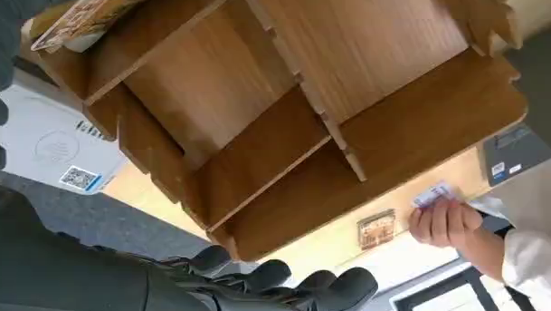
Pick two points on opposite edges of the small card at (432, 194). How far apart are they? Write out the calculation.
Actual span ≈ 5.7 cm
Endpoints: (412, 201), (451, 189)
Span in pixels = √((451 - 412)² + (201 - 189)²) = 41 px
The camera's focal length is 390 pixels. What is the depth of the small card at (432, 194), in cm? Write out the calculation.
Distance from the camera = focal length · actual span / span in pixels = 390 · 5.7 / 41 = 54.2 cm
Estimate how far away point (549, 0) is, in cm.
33.3
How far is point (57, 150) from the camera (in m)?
0.278
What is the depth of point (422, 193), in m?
0.543
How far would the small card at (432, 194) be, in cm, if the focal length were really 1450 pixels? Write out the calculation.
Distance from the camera = focal length · actual span / span in pixels = 1450 · 5.7 / 41 = 201.6 cm
